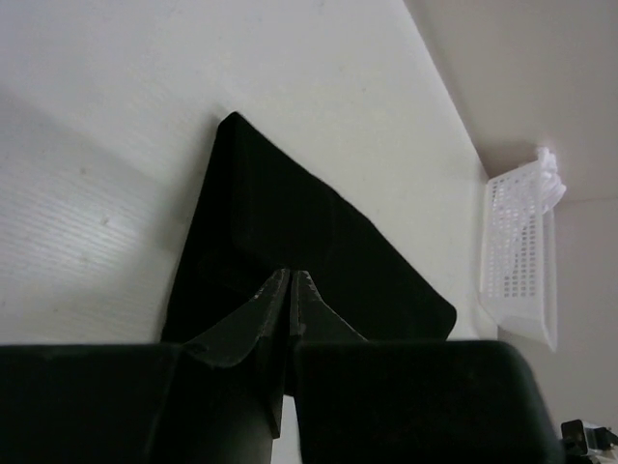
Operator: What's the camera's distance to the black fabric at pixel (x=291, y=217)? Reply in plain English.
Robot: Depth: 28.3 centimeters.
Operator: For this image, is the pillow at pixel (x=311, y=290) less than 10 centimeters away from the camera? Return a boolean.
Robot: I can't tell, because I don't see any pillow.
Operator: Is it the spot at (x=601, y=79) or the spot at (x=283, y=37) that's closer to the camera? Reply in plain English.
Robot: The nearer one is the spot at (x=283, y=37).
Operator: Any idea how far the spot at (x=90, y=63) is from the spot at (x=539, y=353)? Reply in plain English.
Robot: It comes to 91.6 centimeters.
